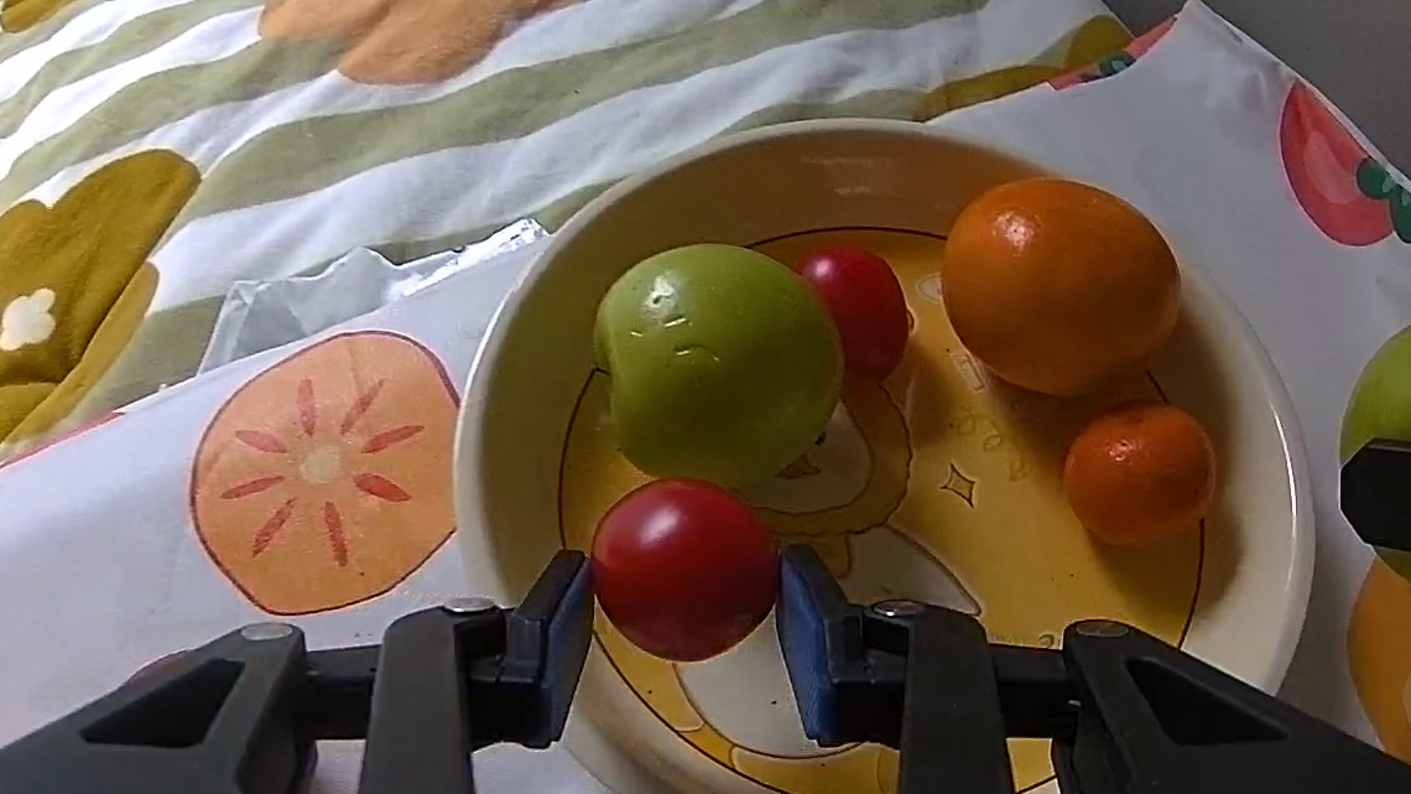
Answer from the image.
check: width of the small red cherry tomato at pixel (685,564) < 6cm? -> yes
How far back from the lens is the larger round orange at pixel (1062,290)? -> 20.3cm
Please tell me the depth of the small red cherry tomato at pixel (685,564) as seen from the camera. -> 14.3cm
